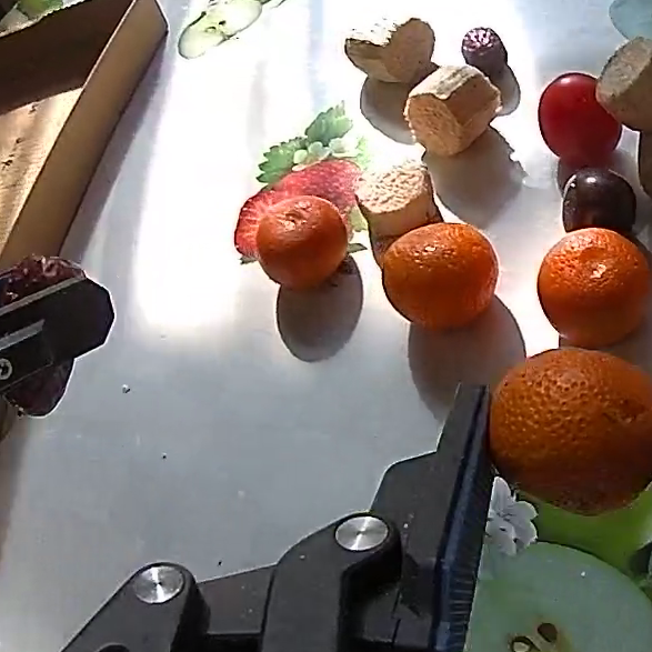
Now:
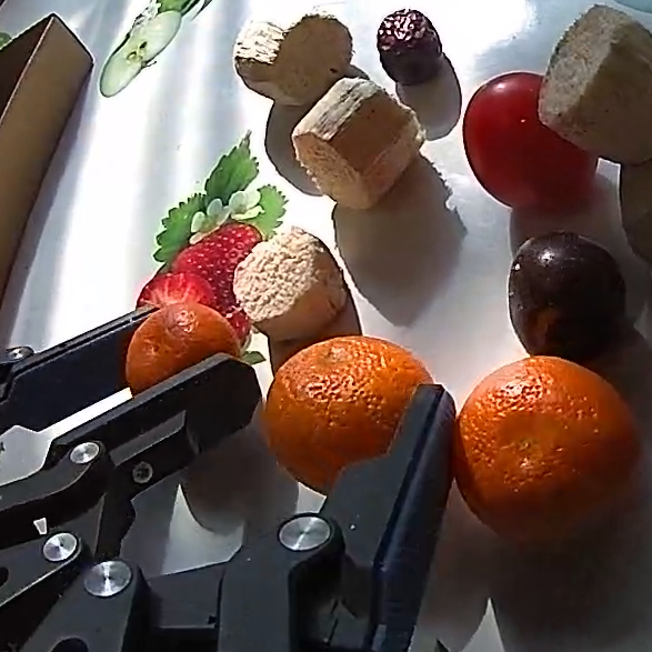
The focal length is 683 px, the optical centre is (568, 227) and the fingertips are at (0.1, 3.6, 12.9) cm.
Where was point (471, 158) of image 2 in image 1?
[541, 123]
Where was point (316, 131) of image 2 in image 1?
[434, 93]
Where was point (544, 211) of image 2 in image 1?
[584, 162]
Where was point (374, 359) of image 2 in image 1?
[469, 234]
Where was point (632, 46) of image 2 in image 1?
out of view
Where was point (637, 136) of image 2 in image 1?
out of view
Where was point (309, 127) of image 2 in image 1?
[428, 89]
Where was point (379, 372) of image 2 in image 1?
[481, 238]
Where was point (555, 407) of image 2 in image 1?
[605, 250]
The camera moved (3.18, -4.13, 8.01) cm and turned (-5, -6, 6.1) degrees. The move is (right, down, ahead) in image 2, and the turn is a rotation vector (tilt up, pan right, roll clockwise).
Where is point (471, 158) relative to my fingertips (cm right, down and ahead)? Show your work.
Same point in image 1: (541, 123)
Lens distortion: small
Corrected for the turn = (541, 123) rotated by (5, 6, -6.1) degrees = (598, 61)
Shift in x = 598 − 471 = 127 px
Pixels from centre = 598 − 568 = 30 px
Depth = (focal length × move right − pixels from centre × move ahead) / shift = (683 × 3.18 − 30 × 8.01) / 127 = (2171.94 − 240.3) / 127 = 1931.64 / 127 = 15.2 cm
Right of the camera = (x − centre x) × depth / focal length = (471 − 568) × 15.2 / 683 = -2.2 cm
Down from the camera = (y − centre y) × depth / focal length = (158 − 227) × 15.2 / 683 = -1.5 cm
Offset = (right, down, depth) − fingertips = (-2.2, -1.5, 15.2) − (0.1, 3.6, 12.9) = (-2.3, -5.1, 2.3) cm
Would closing now pinch that exact spot? no
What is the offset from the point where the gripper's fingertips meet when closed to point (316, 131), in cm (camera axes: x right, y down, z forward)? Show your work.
Same point in image 1: (434, 93)
Lens distortion: noticeable, but triangulation still works here
Corrected for the turn = (434, 93) rotated by (5, 6, -6.1) degrees = (488, 44)
Shift in x = 488 − 316 = 172 px
Pixels from centre = 488 − 568 = -80 px
Depth = (focal length × move right − pixels from centre × move ahead) / shift = (683 × 3.18 − (-80) × 8.01) / 172 = (2171.94 − (-640.8)) / 172 = 2812.74 / 172 = 16.4 cm
Right of the camera ≈ -6.4 cm
Down from the camera ≈ -2.4 cm
Offset = (right, down, depth) − fingertips = (-6.4, -2.4, 16.4) − (0.1, 3.6, 12.9) = (-6.5, -6.0, 3.5) cm
Would closing now pinch that exact spot? no
